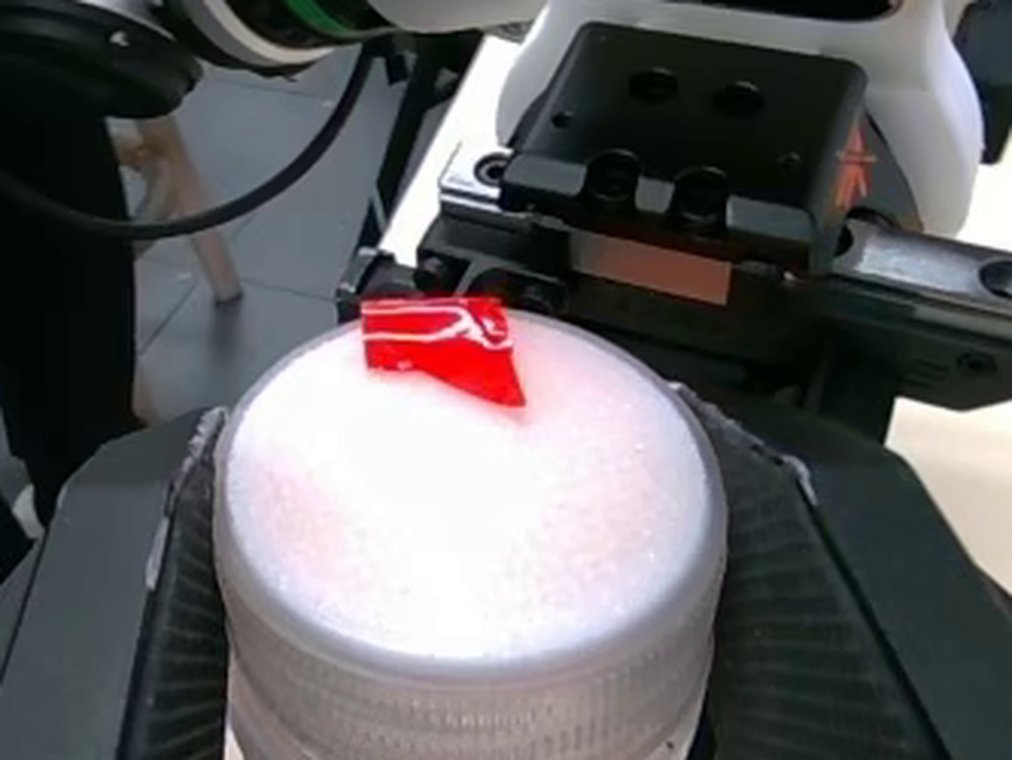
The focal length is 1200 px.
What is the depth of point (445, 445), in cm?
8.8
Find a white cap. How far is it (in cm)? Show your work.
Location: (469, 585)
Endpoints: (226, 597), (715, 597)
Span in pixels = 715 - 226 = 489 px
Real span: about 3.3 cm
Distance from the camera = focal length * real span / span in pixels = 1200 * 3.3 / 489 = 8.1 cm
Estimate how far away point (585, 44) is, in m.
0.14
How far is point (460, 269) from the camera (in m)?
0.14
